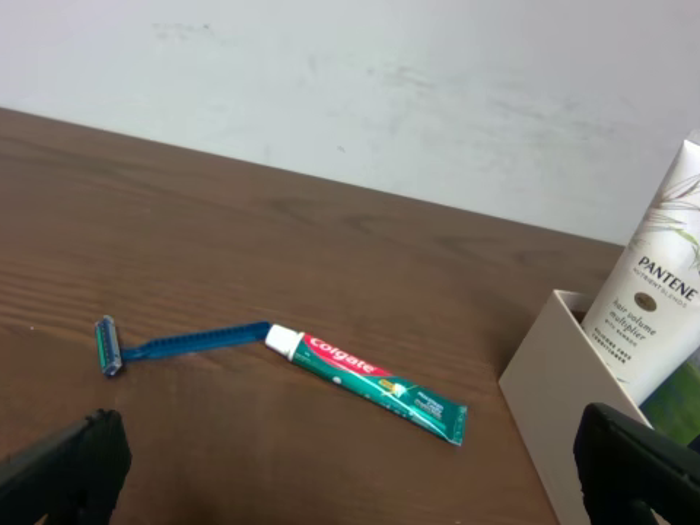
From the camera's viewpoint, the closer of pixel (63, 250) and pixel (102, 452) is pixel (102, 452).
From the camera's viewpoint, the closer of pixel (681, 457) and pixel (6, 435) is pixel (681, 457).
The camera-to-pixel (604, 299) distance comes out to 290 mm.
